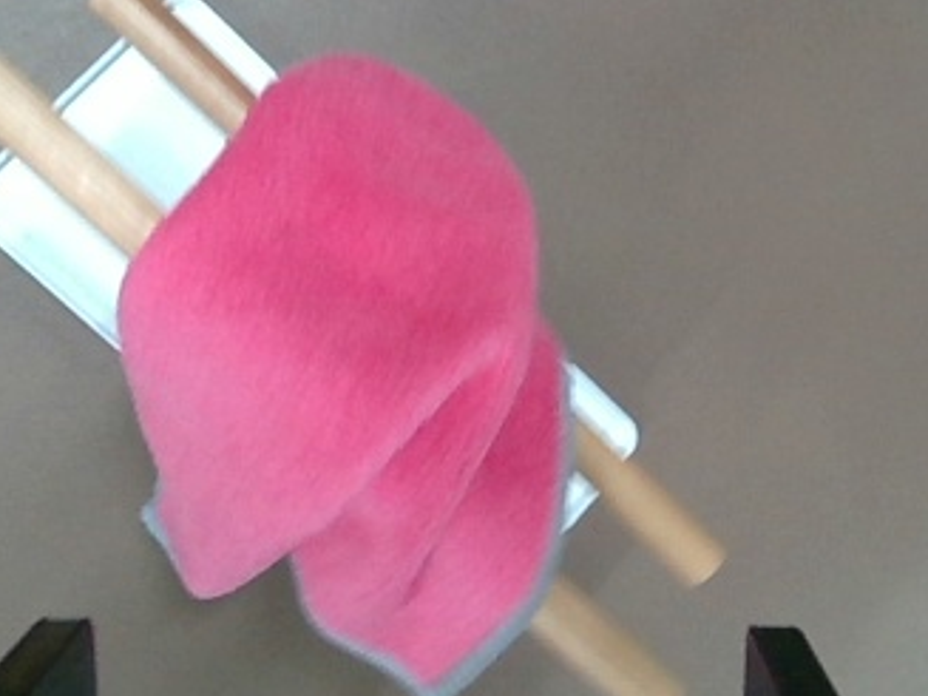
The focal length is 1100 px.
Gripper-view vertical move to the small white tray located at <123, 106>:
up
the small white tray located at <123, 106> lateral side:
left
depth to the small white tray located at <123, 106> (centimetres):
38
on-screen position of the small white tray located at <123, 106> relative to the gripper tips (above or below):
above
